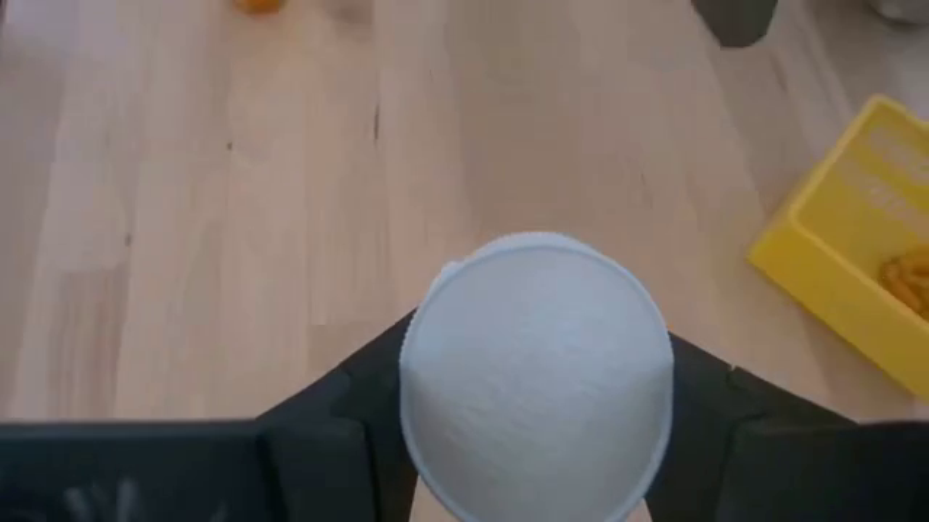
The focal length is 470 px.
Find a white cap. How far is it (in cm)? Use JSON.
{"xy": [537, 361], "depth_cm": 6.4}
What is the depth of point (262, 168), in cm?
27.3
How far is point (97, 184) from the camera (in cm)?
26.1
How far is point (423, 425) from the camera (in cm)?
6.6
